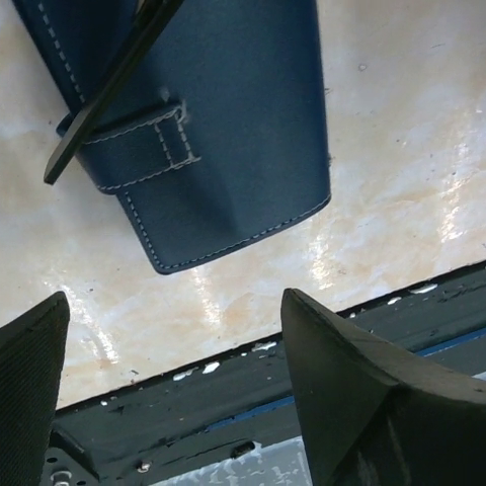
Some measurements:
- what's the forward distance to the wallet from the fingertips along the approach axis
Give it in inches. Just the number.
= 0.9
- How far do I need to slide sideways to line up with the wallet in inches?
= right 0.3
